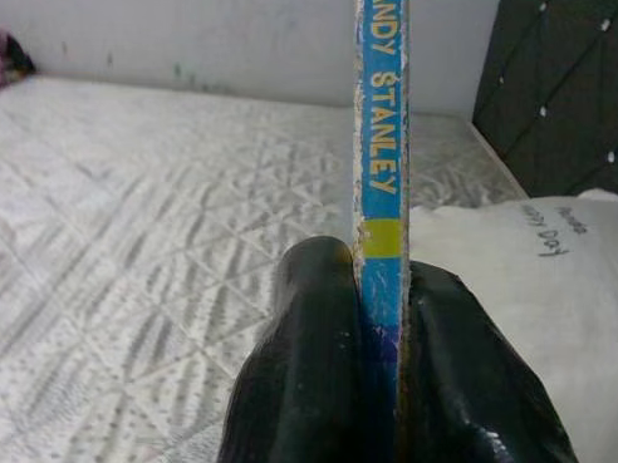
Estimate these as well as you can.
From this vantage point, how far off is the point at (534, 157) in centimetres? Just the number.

103.1

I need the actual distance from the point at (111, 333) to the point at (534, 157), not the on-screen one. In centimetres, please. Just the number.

86.1

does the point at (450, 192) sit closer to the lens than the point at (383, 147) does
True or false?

false

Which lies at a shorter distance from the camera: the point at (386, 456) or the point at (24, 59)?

point at (386, 456)

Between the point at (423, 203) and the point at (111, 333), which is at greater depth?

point at (423, 203)

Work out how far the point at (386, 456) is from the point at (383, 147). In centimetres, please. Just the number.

4.6

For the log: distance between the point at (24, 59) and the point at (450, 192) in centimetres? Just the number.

118.6

